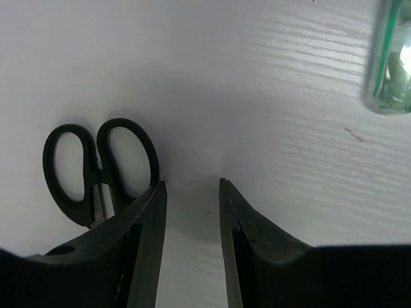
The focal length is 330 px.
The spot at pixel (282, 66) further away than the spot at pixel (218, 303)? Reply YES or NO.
NO
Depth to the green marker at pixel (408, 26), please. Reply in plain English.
Along the camera's viewing axis, the green marker at pixel (408, 26) is 12.0 centimeters out.
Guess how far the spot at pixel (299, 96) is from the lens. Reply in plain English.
Along the camera's viewing axis, the spot at pixel (299, 96) is 13.6 centimeters out.
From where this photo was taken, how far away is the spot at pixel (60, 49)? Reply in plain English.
From the lens, the spot at pixel (60, 49) is about 14.9 centimeters away.
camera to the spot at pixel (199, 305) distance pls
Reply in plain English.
The spot at pixel (199, 305) has a depth from the camera of 16.2 centimeters.
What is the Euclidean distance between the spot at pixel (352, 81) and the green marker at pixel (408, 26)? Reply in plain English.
The distance of the spot at pixel (352, 81) from the green marker at pixel (408, 26) is about 2.7 centimeters.
